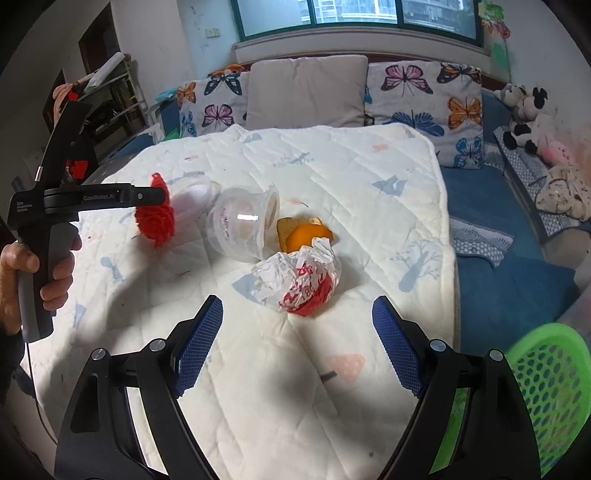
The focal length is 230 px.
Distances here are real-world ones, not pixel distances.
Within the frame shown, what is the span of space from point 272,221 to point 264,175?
15.1cm

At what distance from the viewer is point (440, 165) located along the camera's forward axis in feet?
2.626

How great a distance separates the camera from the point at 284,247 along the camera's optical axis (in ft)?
0.661

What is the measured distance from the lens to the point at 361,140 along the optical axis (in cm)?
35.1

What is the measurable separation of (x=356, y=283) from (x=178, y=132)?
1.574m

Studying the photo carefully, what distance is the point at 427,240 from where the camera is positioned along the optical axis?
19.7 cm

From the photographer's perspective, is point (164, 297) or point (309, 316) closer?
point (309, 316)

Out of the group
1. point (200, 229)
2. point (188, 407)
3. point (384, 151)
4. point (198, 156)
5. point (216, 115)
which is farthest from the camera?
point (216, 115)

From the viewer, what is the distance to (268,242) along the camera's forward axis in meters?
0.179

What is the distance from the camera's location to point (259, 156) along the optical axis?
1.179 ft

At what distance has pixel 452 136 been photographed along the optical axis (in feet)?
2.374

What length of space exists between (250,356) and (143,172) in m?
0.504

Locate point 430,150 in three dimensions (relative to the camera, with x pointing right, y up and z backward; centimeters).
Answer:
(22.0, 14.5, -30.8)

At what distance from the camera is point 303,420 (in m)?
0.116

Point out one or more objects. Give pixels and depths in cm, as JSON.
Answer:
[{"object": "crumpled wrapper", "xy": [299, 281], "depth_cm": 14.0}, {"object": "white quilt", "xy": [332, 177], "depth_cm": 28.8}, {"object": "orange peel", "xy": [305, 233], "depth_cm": 19.5}]

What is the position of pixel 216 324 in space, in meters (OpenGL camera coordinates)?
(-0.041, -0.044, -0.105)

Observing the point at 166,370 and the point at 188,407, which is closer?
the point at 166,370

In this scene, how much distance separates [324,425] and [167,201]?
0.271 metres
